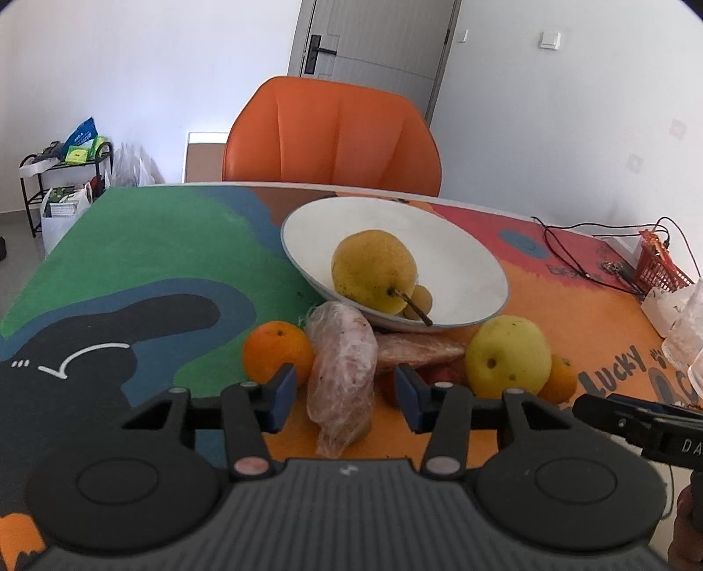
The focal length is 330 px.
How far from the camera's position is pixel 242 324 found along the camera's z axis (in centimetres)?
22.3

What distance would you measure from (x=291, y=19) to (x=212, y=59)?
461 mm

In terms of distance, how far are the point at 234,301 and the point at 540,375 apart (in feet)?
0.723

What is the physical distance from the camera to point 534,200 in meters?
1.062

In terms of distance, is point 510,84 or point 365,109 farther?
point 510,84

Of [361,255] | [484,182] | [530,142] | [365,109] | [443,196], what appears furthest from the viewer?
[443,196]

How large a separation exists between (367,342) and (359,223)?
0.645ft

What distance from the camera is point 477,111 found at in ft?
4.366

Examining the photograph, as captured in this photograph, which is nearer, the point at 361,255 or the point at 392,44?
the point at 361,255

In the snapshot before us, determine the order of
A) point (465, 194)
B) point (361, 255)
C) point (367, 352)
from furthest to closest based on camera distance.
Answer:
point (465, 194) → point (361, 255) → point (367, 352)

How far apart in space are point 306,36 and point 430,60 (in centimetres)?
72.9

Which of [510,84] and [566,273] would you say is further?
[510,84]

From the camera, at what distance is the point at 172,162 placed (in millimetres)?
1552

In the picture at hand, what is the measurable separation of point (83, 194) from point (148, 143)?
0.495m

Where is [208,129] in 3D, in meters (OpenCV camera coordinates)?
(-0.755, -0.893, 1.503)

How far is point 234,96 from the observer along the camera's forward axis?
4.697ft

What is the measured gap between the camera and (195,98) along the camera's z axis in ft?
4.502

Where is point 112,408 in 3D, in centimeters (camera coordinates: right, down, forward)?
(-13.7, 6.7, 14.5)

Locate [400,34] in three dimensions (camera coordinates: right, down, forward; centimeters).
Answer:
(29.7, -145.1, 138.8)

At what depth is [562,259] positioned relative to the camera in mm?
456

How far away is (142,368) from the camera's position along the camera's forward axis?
0.173m

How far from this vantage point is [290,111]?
0.614 m

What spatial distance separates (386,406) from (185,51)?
1866 millimetres
